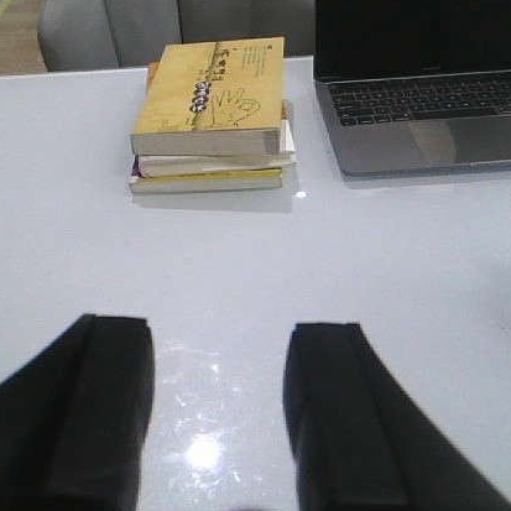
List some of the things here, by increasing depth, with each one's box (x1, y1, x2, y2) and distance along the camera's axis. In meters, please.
- yellow book: [130, 163, 282, 193]; 0.600 m
- yellow book: [131, 37, 283, 156]; 0.625 m

